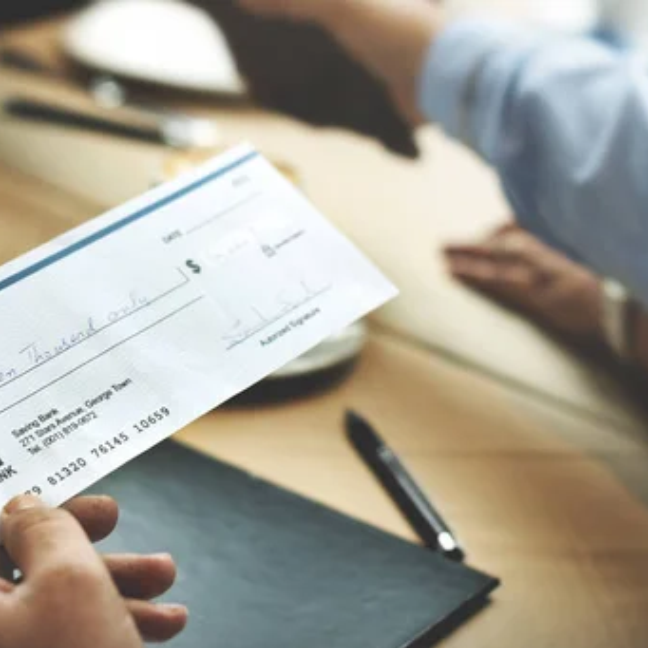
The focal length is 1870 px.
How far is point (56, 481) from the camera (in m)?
0.70
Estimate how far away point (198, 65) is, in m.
1.34
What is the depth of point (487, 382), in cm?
102.1
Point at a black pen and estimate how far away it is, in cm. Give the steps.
Location: (401, 487)
Endpoints: (346, 413), (457, 559)
Apparent span = √((457 - 346)² + (559 - 413)²) = 183 px
Actual span ≈ 8.8 cm
Depth = focal length × actual span / apparent span = 1870 × 8.8 / 183 = 89.9 cm
